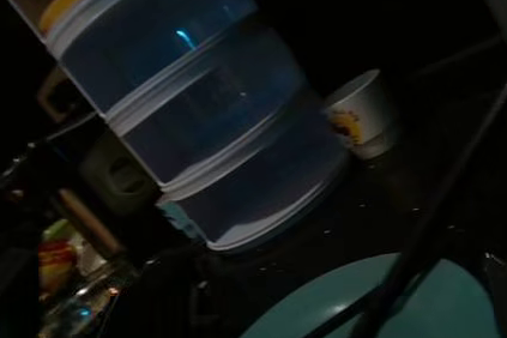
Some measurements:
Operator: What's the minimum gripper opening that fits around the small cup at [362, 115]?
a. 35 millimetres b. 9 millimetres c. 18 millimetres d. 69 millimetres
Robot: d. 69 millimetres
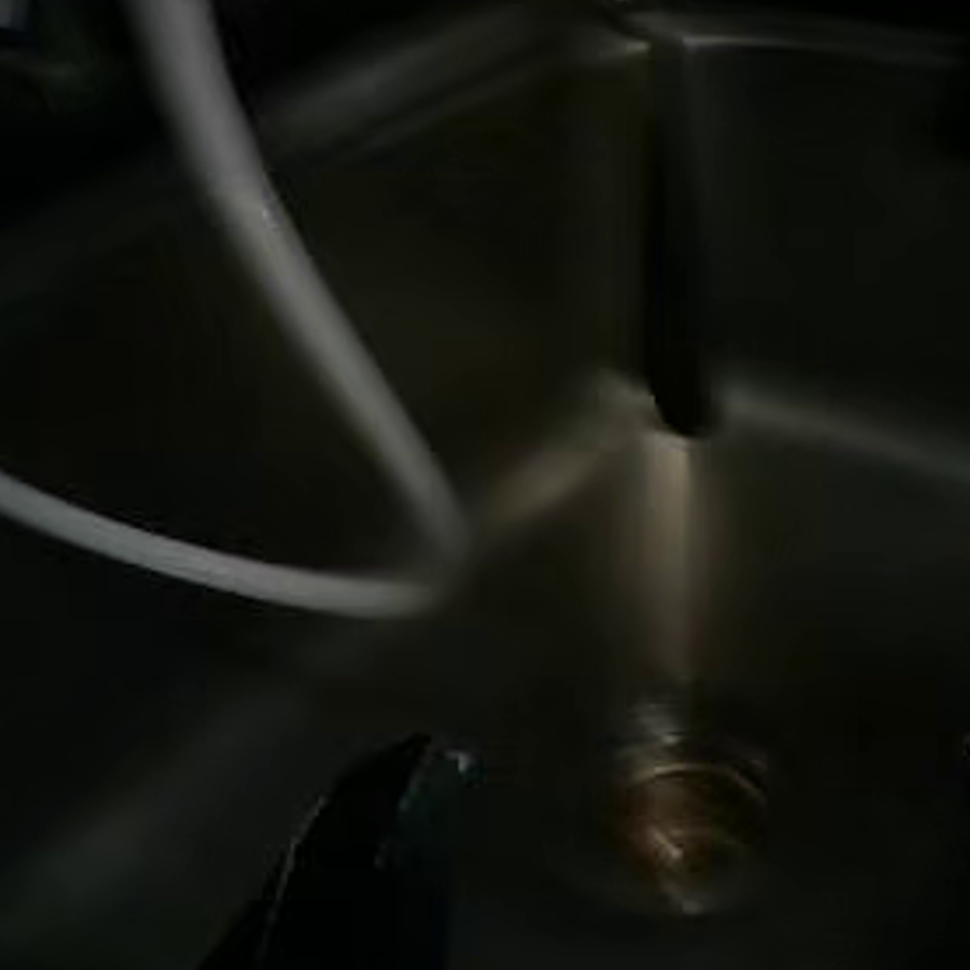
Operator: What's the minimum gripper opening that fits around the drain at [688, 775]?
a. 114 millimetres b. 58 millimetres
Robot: b. 58 millimetres
